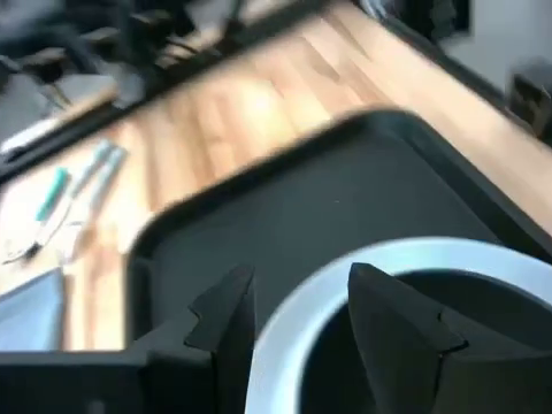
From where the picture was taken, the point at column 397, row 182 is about 41.0 cm away.
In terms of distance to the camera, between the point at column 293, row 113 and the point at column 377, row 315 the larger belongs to the point at column 293, row 113.
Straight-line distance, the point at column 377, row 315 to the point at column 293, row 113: 51.4 cm.
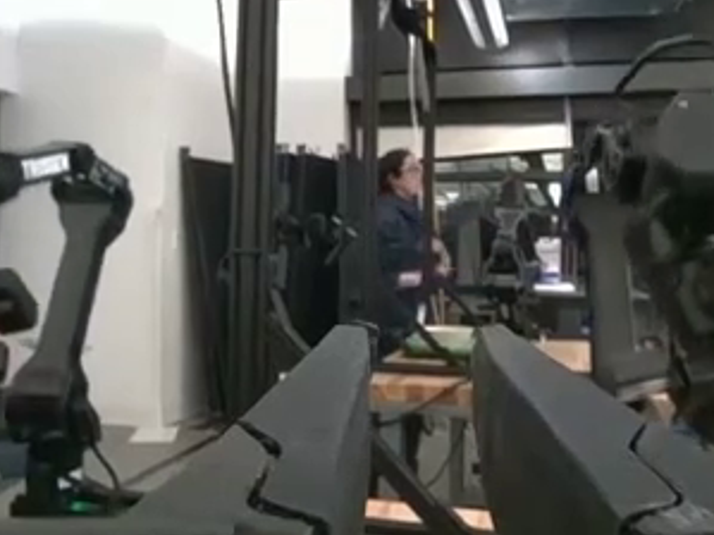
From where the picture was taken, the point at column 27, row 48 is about 431.8 cm away.
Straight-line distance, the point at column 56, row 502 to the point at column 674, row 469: 91.4 cm.
